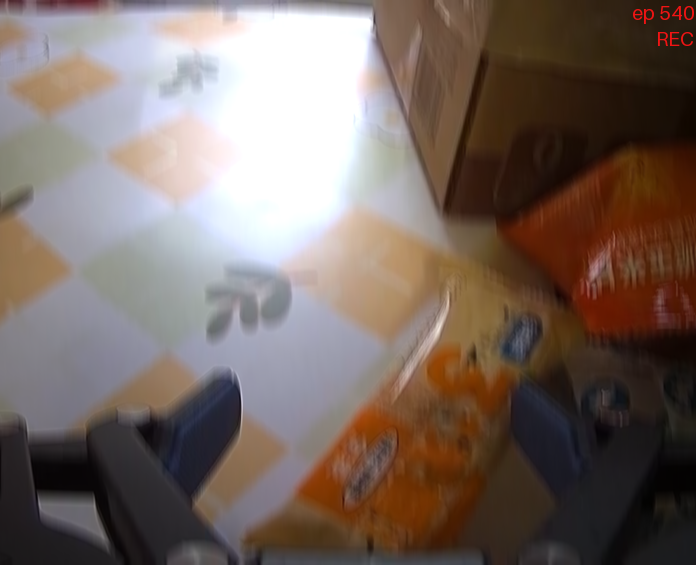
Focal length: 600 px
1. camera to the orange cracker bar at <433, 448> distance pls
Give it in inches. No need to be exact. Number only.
6
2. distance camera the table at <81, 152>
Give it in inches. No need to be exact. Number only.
10
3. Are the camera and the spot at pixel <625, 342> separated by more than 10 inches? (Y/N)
N.
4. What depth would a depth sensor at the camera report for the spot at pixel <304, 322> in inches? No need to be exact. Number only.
8
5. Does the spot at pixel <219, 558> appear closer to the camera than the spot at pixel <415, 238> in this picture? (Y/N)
Y.
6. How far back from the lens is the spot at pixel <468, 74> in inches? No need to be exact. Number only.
8
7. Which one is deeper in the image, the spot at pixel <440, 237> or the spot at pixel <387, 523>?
spot at pixel <440, 237>
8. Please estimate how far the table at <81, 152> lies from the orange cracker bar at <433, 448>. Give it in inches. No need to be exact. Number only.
8
